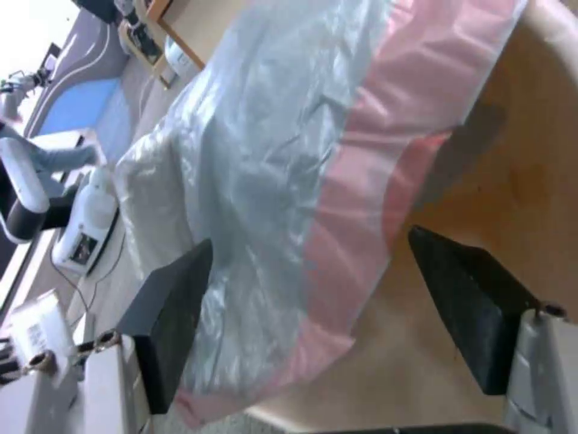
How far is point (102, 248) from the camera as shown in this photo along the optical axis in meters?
1.757

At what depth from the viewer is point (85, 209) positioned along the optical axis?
1701mm

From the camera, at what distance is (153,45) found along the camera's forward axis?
1643mm

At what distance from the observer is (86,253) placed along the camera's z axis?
1727mm

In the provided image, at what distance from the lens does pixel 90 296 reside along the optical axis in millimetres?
1622

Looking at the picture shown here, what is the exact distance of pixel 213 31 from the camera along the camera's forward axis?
1.365ft
